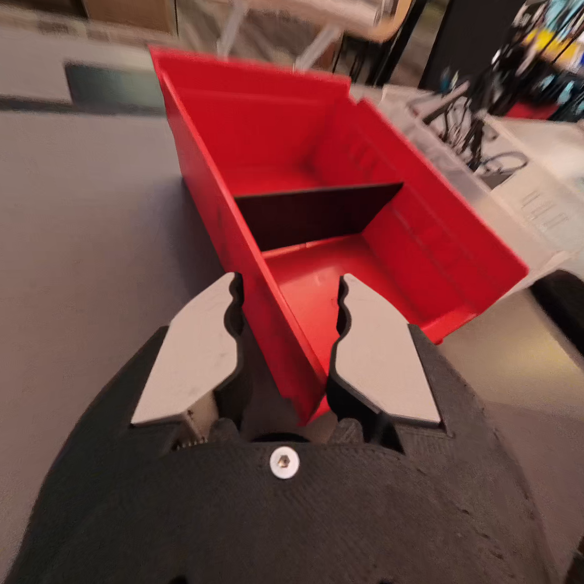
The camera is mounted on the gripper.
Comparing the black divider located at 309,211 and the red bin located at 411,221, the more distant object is the red bin.
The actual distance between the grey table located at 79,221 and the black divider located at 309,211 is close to 205 mm.
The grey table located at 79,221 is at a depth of 216 mm.
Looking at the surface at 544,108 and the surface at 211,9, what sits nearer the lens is the surface at 211,9.
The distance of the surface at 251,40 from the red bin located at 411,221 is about 3308 mm.
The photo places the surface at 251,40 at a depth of 2440 mm.
